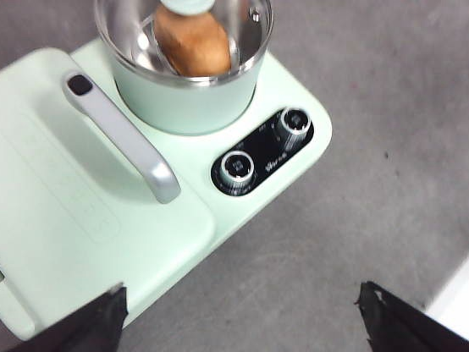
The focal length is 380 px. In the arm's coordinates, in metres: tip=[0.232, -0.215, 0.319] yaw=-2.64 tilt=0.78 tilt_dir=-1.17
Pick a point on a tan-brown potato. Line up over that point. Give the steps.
Tan-brown potato: pixel (193, 45)
Where the gripper would land: (218, 350)
Error right in the picture ≈ -0.032 m
Error up in the picture ≈ 0.242 m
Picture right, in the arm's axes = (cos(yaw), sin(yaw)) = (cos(-2.64), sin(-2.64)) = (-0.877, -0.481)
Picture up, in the arm's axes = (-sin(yaw), cos(yaw)) = (0.481, -0.877)
Move = error right * picture right + error up * picture up = -0.032 * (-0.877, -0.481) + 0.242 * (0.481, -0.877) = (0.144, -0.197) m
New position = tip + move = (0.232, -0.215) + (0.144, -0.197) = (0.376, -0.412) m
Distance to move = sqrt(0.144^2 + (-0.197)^2) = 0.244 m
Lined up already (within 0.02 m)? 0.244 >= 0.02, so no
